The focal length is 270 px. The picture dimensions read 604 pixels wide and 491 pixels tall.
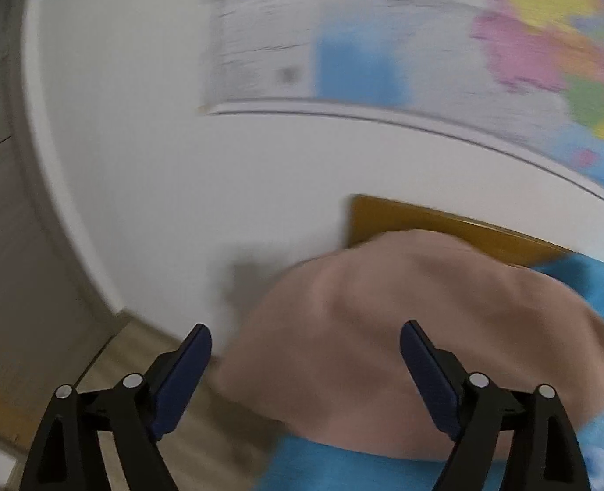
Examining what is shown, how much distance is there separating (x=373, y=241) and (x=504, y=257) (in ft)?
0.622

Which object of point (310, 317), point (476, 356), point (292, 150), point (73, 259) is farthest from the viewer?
point (73, 259)

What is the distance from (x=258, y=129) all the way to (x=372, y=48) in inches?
7.24

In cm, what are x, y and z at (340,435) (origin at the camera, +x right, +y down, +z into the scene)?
(2.7, 13.5, 15.7)

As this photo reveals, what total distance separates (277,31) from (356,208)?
0.255 metres

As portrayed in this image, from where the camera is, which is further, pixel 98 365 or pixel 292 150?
pixel 98 365

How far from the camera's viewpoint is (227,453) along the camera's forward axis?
66.3 centimetres

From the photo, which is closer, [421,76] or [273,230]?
[421,76]

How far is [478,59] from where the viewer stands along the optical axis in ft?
0.624

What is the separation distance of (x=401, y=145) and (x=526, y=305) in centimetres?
22.3

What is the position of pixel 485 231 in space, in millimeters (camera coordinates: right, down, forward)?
(237, -19, 290)

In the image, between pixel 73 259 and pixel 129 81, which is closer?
pixel 129 81

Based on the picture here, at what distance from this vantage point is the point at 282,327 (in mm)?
244

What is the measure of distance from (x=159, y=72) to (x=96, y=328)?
103.8 cm

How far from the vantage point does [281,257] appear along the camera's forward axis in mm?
464

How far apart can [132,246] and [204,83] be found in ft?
1.771

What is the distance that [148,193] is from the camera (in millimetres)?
501

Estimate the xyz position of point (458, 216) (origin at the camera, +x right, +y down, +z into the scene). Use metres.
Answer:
(0.200, -0.037, 0.303)

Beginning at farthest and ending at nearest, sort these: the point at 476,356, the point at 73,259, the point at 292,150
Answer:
1. the point at 73,259
2. the point at 292,150
3. the point at 476,356

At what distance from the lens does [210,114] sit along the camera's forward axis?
347 mm

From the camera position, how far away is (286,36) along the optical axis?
24.9 cm

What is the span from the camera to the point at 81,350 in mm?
785

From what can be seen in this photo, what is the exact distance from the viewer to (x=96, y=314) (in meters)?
0.845
